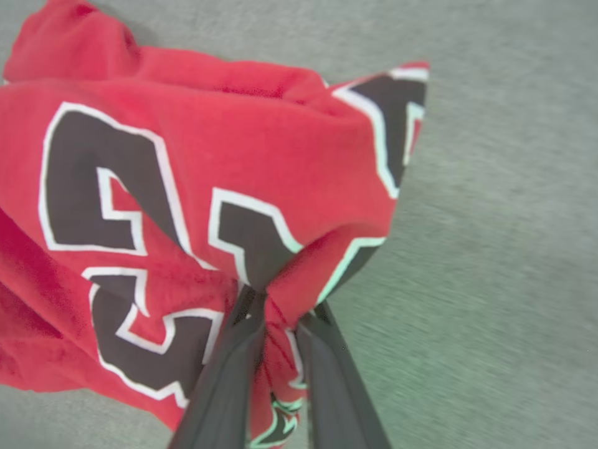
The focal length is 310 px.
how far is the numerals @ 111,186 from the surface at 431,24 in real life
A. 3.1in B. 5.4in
B. 5.4in
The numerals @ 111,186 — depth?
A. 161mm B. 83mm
B. 83mm
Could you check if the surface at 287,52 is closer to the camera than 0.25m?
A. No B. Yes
B. Yes
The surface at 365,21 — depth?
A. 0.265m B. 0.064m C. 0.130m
C. 0.130m
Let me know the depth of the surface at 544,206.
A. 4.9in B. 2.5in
A. 4.9in
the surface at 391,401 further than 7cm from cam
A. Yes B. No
A. Yes
